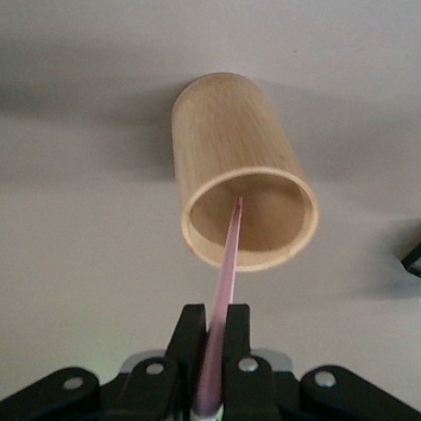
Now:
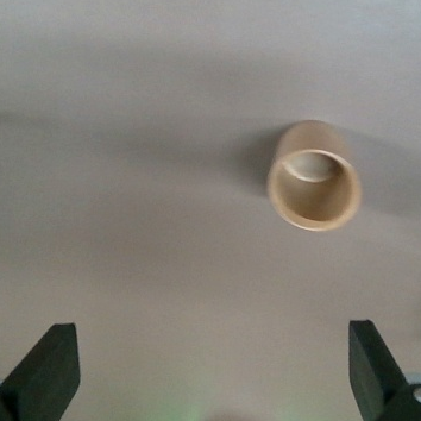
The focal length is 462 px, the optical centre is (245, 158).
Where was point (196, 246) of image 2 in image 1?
[67, 254]
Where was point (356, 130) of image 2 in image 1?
[280, 82]
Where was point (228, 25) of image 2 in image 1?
out of view
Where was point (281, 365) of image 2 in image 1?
hidden
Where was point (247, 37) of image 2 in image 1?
out of view
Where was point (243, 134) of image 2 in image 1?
[112, 103]
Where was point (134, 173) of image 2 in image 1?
out of view
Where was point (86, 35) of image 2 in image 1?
out of view
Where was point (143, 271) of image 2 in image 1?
out of view
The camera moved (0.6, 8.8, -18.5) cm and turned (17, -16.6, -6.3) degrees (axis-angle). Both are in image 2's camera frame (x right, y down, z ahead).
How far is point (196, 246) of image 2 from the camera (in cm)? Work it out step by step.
Same point in image 1: (67, 254)
Lens distortion: small
Corrected for the turn = (67, 254) rotated by (-17, 16.6, 6.3) degrees = (182, 384)
Parallax in y = 384 - 246 = 138 px
Pixels from centre = 384 - 158 = 226 px
Depth = (focal length · move down - pixels from centre · move ahead) / parallax = (462 · 8.8 - 226 · (-18.5)) / 138 = (4065.6 - (-4181)) / 138 = 8246.6 / 138 = 59.8 cm
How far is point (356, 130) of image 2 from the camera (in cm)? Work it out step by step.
Same point in image 1: (280, 82)
Lens distortion: small
Corrected for the turn = (280, 82) rotated by (-17, 16.6, 6.3) degrees = (423, 233)
Parallax in y = 233 - 130 = 103 px
Pixels from centre = 233 - 158 = 75 px
Depth = (focal length · move down - pixels from centre · move ahead) / parallax = (462 · 8.8 - 75 · (-18.5)) / 103 = (4065.6 - (-1387.5)) / 103 = 5453.1 / 103 = 52.9 cm
